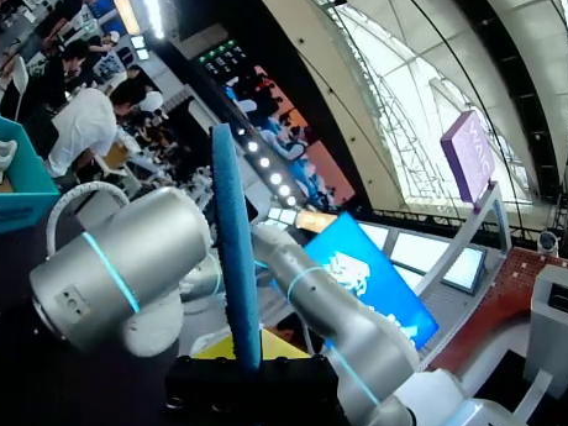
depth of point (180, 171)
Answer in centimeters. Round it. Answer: 511
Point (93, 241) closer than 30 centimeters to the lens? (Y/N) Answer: Y
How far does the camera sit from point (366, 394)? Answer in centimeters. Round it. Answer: 27
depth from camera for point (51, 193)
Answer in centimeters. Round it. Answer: 48
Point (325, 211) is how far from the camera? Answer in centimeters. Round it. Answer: 699
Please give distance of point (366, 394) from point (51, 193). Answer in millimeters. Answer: 800
